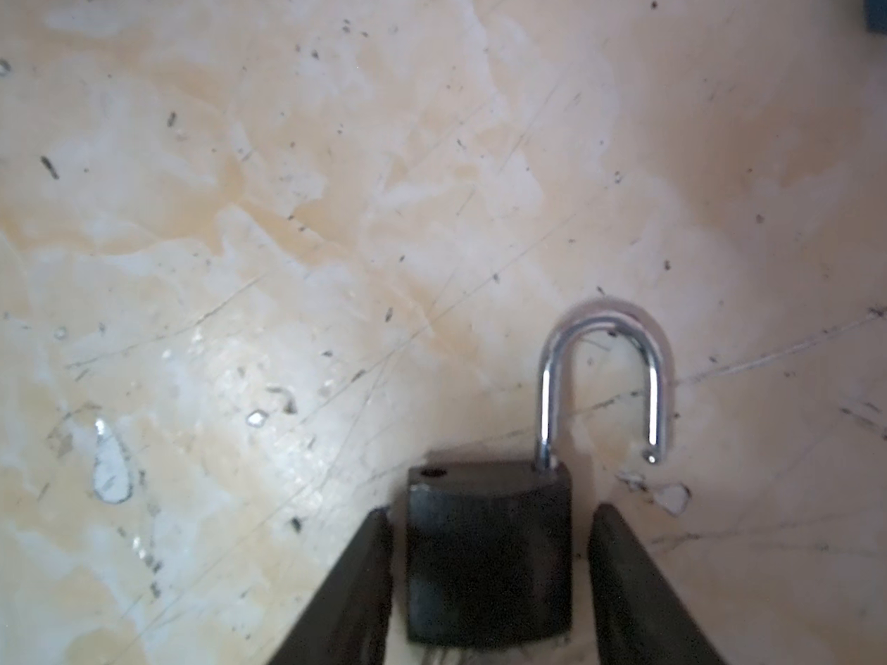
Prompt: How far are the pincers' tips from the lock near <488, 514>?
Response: 1.2 centimeters

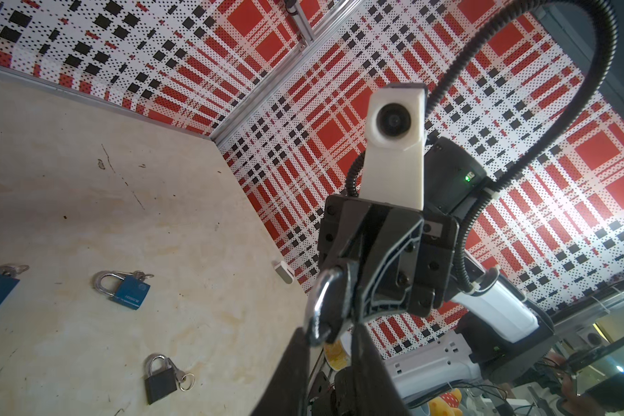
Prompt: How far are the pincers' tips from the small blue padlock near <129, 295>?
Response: 37.5 centimeters

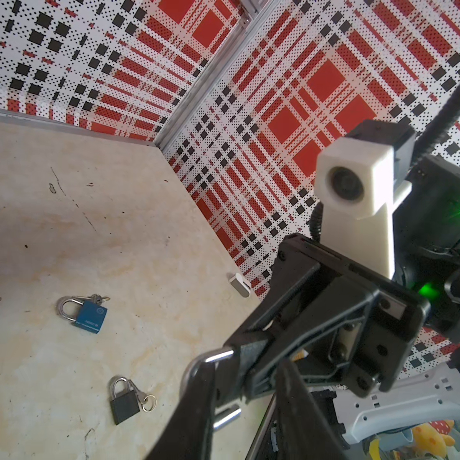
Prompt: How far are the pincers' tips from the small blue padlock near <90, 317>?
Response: 36.7 centimeters

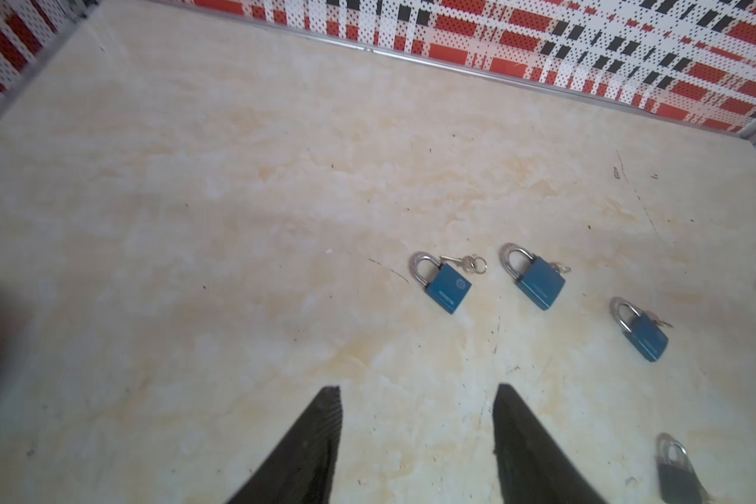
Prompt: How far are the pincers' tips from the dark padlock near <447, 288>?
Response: 21.1 centimeters

